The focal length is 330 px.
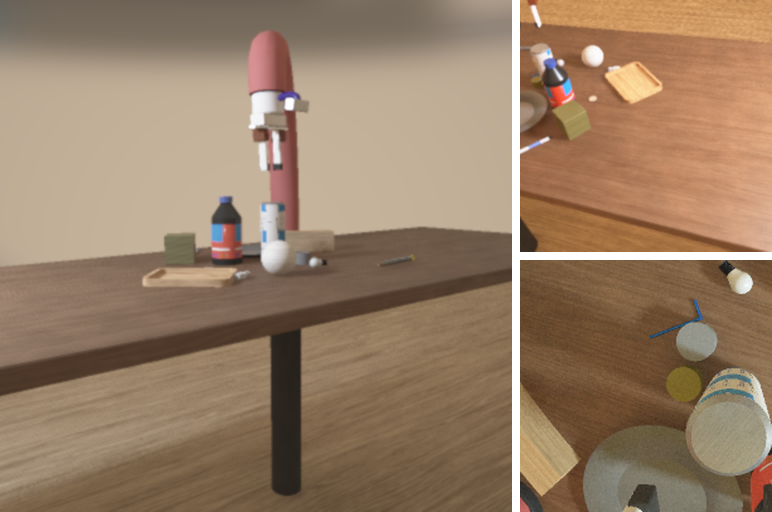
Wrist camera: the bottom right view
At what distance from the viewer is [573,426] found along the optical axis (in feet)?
1.216

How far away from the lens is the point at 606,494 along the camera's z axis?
0.364 metres

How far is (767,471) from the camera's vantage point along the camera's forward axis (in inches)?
10.54

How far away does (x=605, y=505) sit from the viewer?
1.203 feet

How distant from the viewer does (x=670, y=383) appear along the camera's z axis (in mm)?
305

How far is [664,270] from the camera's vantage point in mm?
310

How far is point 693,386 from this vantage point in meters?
0.300

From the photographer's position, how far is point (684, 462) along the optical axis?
33.2 cm

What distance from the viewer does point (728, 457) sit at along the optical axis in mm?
186
